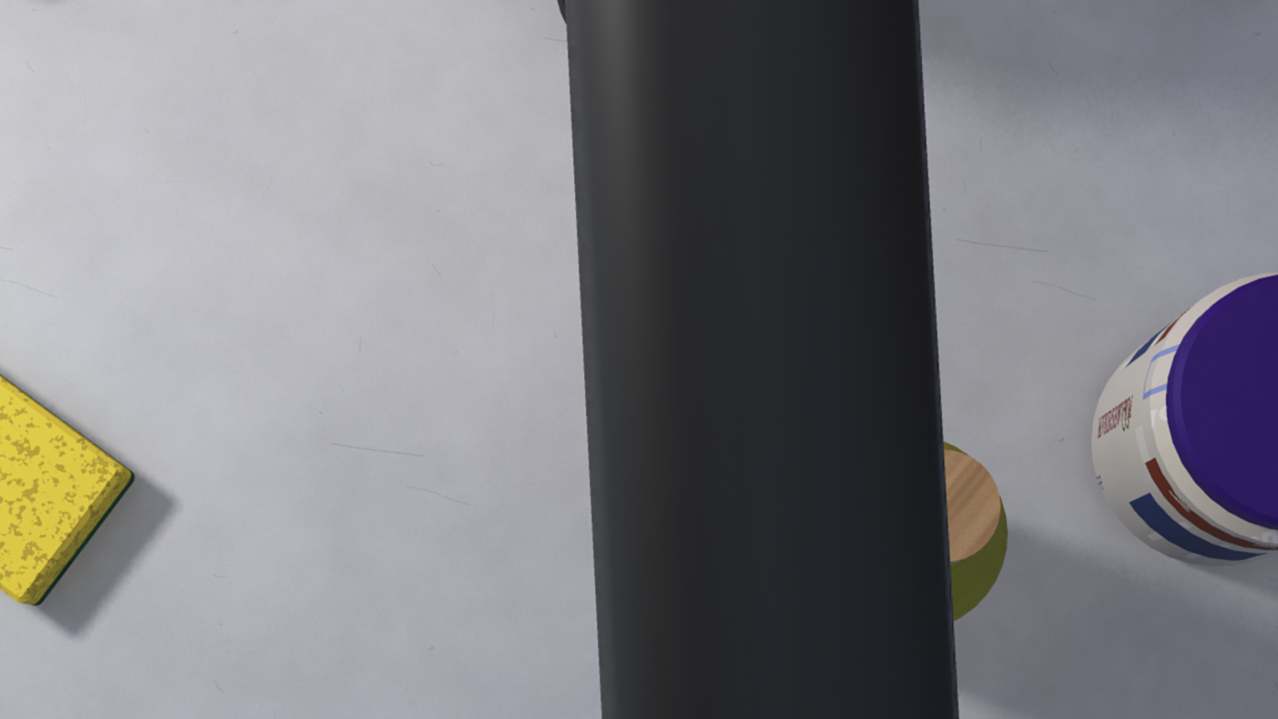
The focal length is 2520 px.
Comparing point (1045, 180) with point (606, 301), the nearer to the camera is point (606, 301).
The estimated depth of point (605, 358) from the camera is 299 mm.
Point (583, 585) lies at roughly 902 mm from the camera.
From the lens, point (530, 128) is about 926 mm away.
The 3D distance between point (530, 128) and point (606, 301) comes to 633 mm.
